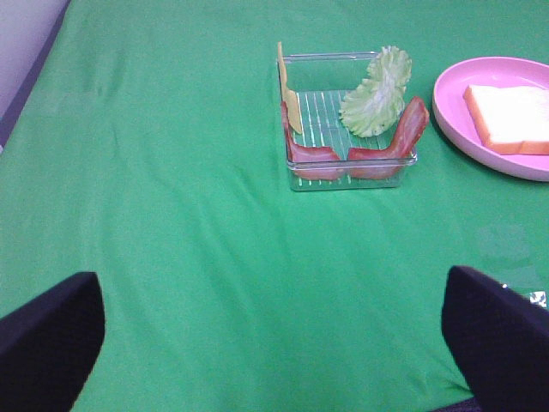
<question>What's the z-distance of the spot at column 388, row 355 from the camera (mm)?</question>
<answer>The spot at column 388, row 355 sits 350mm from the camera.</answer>
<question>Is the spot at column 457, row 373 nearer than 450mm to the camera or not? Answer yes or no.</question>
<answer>yes</answer>
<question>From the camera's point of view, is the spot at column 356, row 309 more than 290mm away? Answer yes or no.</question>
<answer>yes</answer>
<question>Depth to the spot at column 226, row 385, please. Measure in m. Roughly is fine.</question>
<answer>The range from the camera to the spot at column 226, row 385 is 0.33m.</answer>
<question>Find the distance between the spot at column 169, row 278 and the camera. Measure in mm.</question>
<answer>The z-distance from the camera to the spot at column 169, row 278 is 394mm.</answer>
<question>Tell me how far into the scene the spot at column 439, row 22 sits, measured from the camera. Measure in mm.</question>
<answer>The distance between the lens and the spot at column 439, row 22 is 684mm.</answer>
